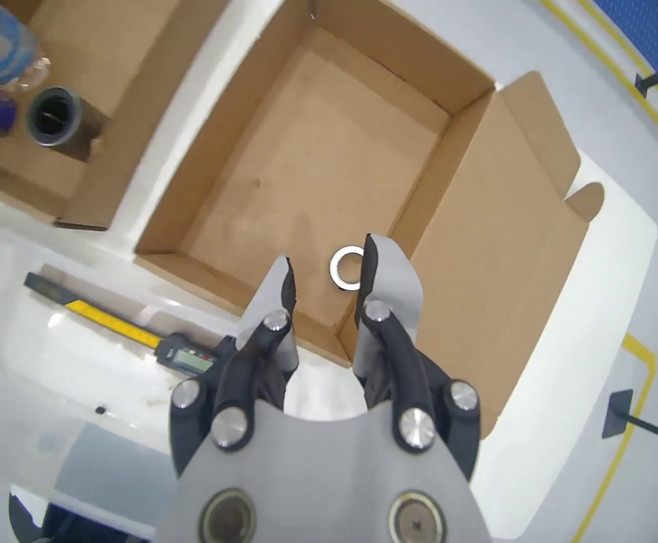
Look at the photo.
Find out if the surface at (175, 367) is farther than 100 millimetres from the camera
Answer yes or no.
yes

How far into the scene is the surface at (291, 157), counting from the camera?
269 millimetres

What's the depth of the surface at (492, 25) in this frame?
307 millimetres

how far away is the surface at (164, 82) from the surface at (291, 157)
138 millimetres

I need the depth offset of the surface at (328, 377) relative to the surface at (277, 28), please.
74 millimetres

